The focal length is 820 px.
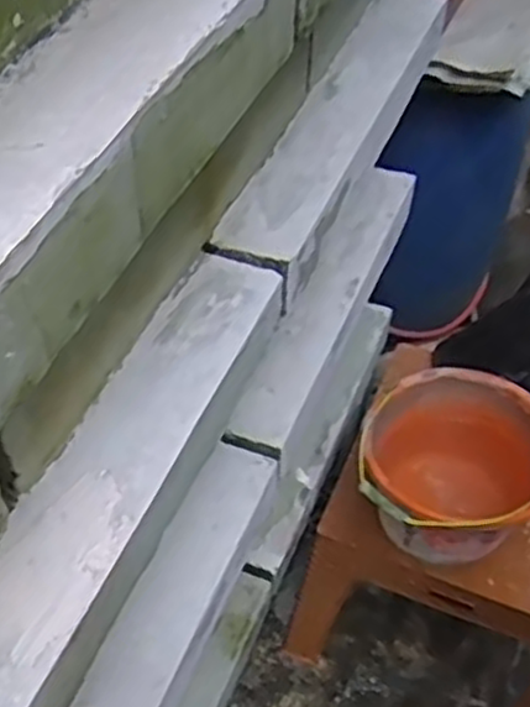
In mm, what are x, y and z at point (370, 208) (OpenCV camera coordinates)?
(154, -214, 1280)

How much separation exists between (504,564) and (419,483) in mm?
172

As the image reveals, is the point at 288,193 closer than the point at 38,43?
No

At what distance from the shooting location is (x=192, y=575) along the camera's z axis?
0.848 metres

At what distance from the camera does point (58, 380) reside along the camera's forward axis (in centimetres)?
58.9

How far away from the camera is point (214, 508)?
0.902 meters

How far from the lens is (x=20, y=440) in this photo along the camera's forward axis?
558mm

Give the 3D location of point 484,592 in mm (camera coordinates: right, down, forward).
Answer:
(324, 357, 1234)

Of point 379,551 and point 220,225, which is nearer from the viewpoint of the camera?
point 220,225

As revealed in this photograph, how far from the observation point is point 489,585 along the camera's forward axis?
123.9 centimetres

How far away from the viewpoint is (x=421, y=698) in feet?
5.102

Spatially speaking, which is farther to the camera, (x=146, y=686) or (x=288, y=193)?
(x=288, y=193)

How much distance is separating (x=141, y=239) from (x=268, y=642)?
1.303m

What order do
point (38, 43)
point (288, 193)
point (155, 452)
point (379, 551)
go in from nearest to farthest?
point (38, 43) → point (155, 452) → point (288, 193) → point (379, 551)

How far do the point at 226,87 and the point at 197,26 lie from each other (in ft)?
0.151

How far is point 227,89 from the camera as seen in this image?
1.706 ft

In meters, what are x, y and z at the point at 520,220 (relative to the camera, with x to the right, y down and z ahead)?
(0.789, -0.405, 2.708)

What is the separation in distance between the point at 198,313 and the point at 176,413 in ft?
0.403

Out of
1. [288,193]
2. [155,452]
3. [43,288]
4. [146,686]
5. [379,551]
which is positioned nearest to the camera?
[43,288]

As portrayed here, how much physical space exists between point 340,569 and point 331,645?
358mm

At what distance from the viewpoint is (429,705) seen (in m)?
1.552

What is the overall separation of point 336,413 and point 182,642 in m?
0.680

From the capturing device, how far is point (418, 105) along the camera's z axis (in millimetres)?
1599
